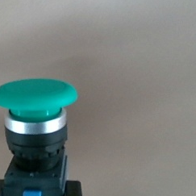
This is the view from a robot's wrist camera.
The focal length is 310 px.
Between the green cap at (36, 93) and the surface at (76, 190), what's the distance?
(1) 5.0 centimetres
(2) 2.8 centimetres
1
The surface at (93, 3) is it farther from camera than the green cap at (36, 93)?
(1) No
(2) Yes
2
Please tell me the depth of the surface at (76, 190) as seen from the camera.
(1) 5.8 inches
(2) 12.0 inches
1
